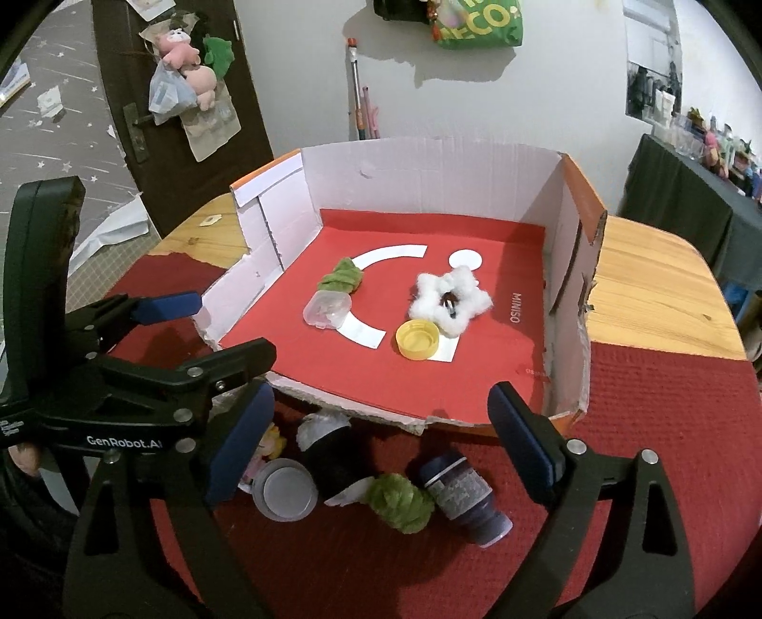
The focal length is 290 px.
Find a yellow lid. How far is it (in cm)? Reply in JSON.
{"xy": [416, 338], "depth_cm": 20.9}
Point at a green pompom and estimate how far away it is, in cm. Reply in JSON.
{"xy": [403, 506], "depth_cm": 11.3}
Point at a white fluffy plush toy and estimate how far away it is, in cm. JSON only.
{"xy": [451, 299], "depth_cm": 22.8}
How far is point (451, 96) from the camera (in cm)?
95.8
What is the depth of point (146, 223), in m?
0.82
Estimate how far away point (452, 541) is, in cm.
11.6
